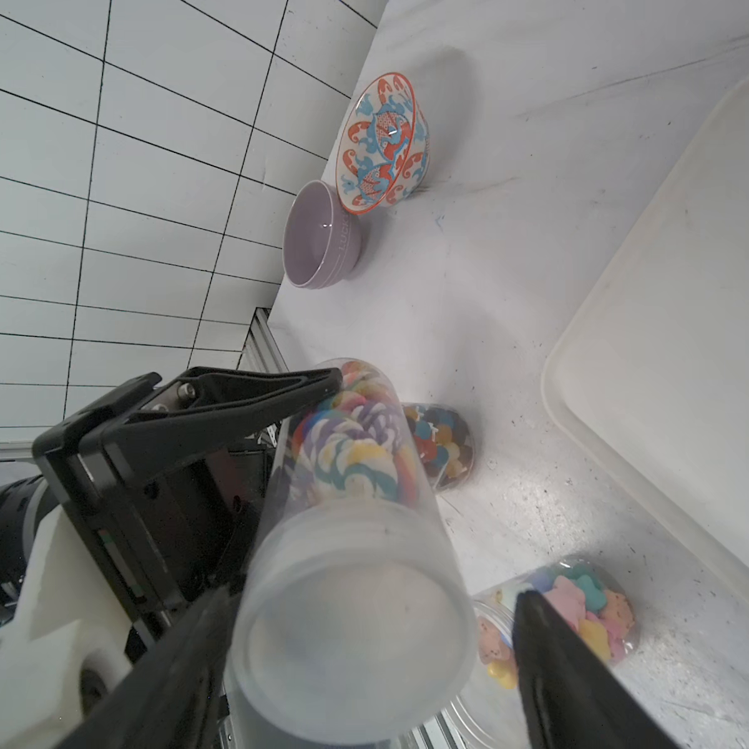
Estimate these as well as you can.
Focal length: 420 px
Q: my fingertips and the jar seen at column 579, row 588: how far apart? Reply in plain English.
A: Straight-line range from the fingertips to the jar seen at column 579, row 588: 20.9 cm.
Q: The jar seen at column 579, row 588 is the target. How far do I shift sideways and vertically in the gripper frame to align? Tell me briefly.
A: Go 12.4 cm right and 12.9 cm down.
